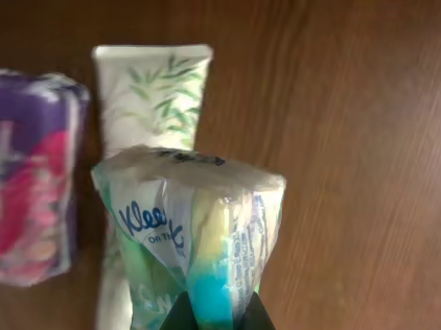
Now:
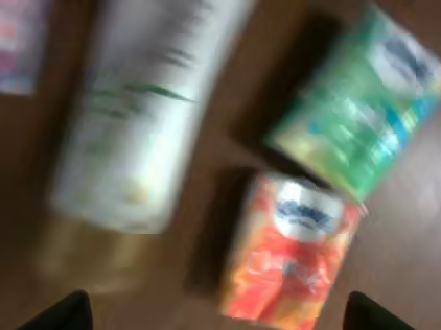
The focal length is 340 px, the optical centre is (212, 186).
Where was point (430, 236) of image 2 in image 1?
[419, 300]
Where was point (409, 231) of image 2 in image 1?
[395, 298]
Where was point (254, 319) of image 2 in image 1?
out of view
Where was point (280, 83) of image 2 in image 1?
hidden
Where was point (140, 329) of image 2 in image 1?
out of view
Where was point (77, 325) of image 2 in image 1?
on the gripper
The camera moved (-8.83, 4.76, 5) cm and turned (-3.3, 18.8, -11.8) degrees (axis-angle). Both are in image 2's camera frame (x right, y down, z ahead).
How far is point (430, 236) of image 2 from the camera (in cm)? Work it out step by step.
In image 1: (419, 300)
Lens distortion: small
Without the rotation = (419, 300) rotated by (3.3, -18.8, 11.8) degrees = (265, 291)
Disparity in x = 265 − 430 = -165 px
Pixels from centre = 265 − 212 = 53 px
Depth = (focal length × move right − pixels from centre × move ahead) ÷ disparity = (340 × (-8.83) − 53 × 5) ÷ (-165) = (-3002.2 − 265) ÷ (-165) = -3267.2 ÷ (-165) = 19.8 cm
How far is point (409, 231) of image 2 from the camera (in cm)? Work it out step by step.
In image 1: (395, 298)
Lens distortion: small
Without the rotation = (395, 298) rotated by (3.3, -18.8, 11.8) degrees = (247, 287)
Disparity in x = 247 − 409 = -162 px
Pixels from centre = 247 − 212 = 35 px
Depth = (focal length × move right − pixels from centre × move ahead) ÷ disparity = (340 × (-8.83) − 35 × 5) ÷ (-162) = (-3002.2 − 175) ÷ (-162) = -3177.2 ÷ (-162) = 19.6 cm
